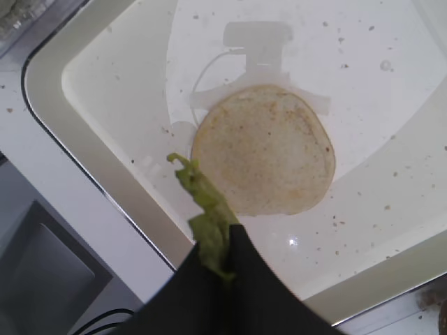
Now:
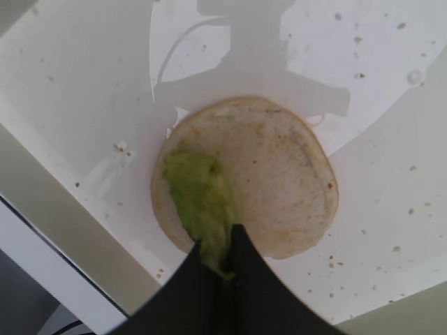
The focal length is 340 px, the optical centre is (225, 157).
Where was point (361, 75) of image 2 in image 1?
[345, 66]
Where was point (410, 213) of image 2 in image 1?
[394, 175]
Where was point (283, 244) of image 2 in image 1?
[294, 202]
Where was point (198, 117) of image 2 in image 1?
[226, 101]
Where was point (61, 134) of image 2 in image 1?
[123, 120]
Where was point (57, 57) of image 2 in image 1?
[124, 62]
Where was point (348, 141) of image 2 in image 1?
[340, 117]
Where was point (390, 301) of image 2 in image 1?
[387, 257]
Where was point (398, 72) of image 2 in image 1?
[373, 62]
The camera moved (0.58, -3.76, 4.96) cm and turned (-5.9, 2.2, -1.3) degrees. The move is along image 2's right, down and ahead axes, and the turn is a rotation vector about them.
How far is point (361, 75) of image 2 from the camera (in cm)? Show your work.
Same point in image 1: (345, 66)
Lens distortion: small
Corrected for the turn = (345, 66) rotated by (5.9, -2.2, 1.3) degrees = (337, 31)
Shift in y = 31 − 75 = -44 px
Pixels from centre = 31 − 157 = -126 px
Depth = (focal length × move down − pixels from centre × move ahead) / shift = (340 × (-3.76) − (-126) × 4.96) / (-44) = (-1278.4 − (-624.96)) / (-44) = -653.44 / (-44) = 14.9 cm
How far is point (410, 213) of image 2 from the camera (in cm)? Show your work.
Same point in image 1: (394, 175)
Lens distortion: small
Corrected for the turn = (394, 175) rotated by (5.9, -2.2, 1.3) degrees = (378, 144)
Shift in y = 144 − 213 = -69 px
Pixels from centre = 144 − 157 = -13 px
Depth = (focal length × move down − pixels from centre × move ahead) / shift = (340 × (-3.76) − (-13) × 4.96) / (-69) = (-1278.4 − (-64.48)) / (-69) = -1213.92 / (-69) = 17.6 cm
